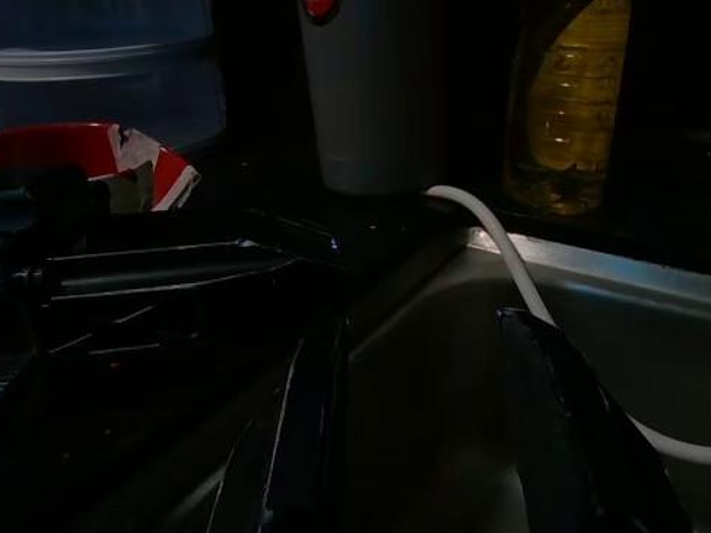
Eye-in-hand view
The point at (702, 373) and the point at (524, 440): distance?
(A) 148.8 cm (B) 34.9 cm (C) 72.0 cm (D) 16.9 cm
B
Along the viewing direction, how far away is the point at (108, 63)?
(A) 51.7 cm (B) 77.8 cm (C) 117.3 cm (D) 176.6 cm
A
What's the length of the vector from the point at (108, 63) to the point at (586, 79)?
(A) 156.8 cm (B) 39.8 cm (C) 311.2 cm (D) 79.0 cm
B
Which object lies further away from the lens, the point at (586, 79) or the point at (145, 276)?
(A) the point at (145, 276) (B) the point at (586, 79)
B
Measure the point at (113, 291) to the point at (145, 276), straight line. Report lengths in centimeters.
0.6 cm
